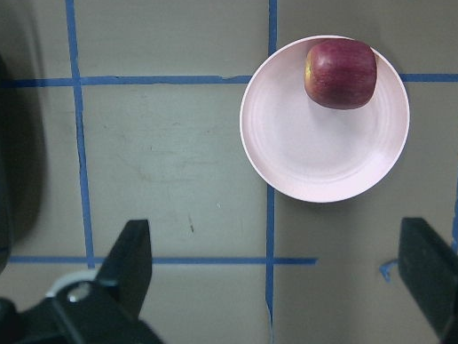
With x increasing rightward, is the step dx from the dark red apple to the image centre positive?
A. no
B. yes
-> A. no
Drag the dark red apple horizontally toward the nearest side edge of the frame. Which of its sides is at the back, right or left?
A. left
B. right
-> A. left
